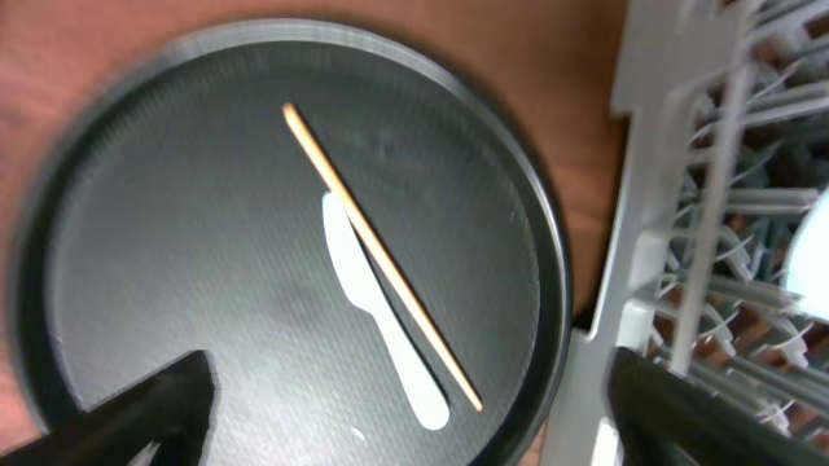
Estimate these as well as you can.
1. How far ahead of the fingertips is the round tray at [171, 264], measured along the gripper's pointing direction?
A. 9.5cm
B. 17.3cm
B. 17.3cm
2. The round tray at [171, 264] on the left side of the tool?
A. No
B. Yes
B. Yes
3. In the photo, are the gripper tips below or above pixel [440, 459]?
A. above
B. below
A. above
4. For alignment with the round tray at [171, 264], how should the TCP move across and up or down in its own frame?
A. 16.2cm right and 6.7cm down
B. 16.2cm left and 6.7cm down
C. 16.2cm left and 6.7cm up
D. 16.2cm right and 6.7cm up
B. 16.2cm left and 6.7cm down
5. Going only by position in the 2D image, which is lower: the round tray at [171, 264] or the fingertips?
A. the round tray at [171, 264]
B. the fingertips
B. the fingertips
